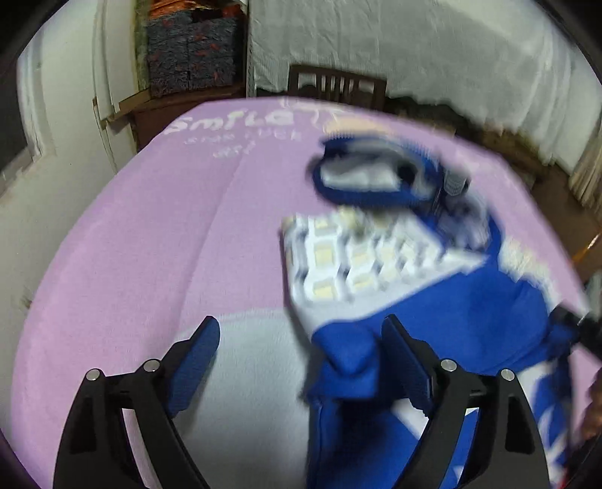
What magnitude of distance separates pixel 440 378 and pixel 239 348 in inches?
4.50

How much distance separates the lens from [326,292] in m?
0.15

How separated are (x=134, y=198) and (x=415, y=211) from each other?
319 mm

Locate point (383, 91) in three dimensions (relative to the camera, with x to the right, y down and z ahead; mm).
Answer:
(291, -596, 642)

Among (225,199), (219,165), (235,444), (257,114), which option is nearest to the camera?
(235,444)

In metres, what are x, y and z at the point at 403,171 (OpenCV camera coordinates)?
(0.109, -0.092, 0.221)

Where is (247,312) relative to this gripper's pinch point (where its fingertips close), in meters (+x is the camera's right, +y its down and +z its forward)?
(-0.037, 0.003, 0.020)

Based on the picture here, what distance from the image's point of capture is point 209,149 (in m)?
0.29

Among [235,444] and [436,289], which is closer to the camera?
[235,444]

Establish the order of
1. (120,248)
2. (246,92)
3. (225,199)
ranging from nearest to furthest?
(120,248) < (225,199) < (246,92)

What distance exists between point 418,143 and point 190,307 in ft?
1.61

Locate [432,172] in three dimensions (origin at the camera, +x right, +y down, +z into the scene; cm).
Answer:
(12.3, -8.0, 18.4)

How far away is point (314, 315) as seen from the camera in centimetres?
13.8

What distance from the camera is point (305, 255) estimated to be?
16.7 cm

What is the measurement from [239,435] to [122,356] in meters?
0.10

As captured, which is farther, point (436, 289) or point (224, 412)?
point (436, 289)

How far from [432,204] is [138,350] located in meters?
0.30

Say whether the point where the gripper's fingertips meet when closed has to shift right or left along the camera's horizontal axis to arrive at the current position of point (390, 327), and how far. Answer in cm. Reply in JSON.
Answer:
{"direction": "right", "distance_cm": 4.4}

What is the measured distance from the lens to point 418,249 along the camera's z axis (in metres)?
0.19

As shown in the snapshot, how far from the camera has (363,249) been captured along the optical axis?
0.19 meters

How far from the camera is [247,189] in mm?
239

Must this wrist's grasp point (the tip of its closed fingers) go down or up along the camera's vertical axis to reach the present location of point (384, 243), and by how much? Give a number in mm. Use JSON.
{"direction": "up", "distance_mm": 47}

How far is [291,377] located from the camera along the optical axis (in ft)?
0.42

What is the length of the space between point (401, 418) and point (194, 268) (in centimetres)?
17.8

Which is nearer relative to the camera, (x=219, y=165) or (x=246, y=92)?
(x=219, y=165)

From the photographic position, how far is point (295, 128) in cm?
35.4

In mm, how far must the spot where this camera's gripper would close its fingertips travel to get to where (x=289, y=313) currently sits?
26
